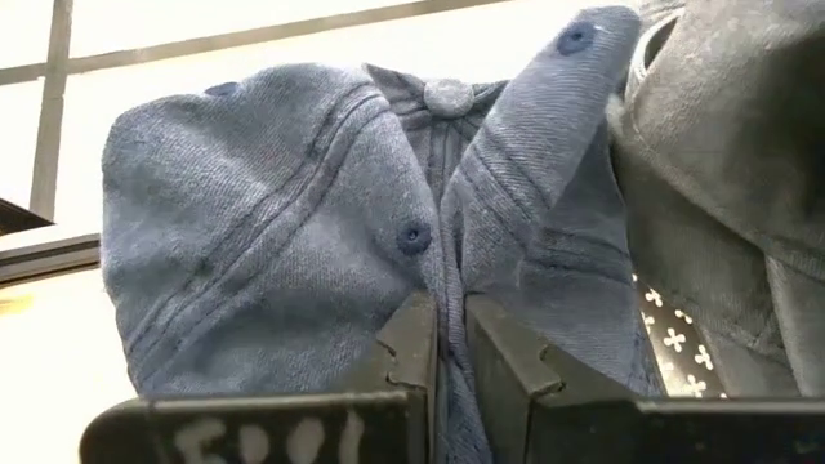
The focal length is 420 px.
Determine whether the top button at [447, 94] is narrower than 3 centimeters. yep
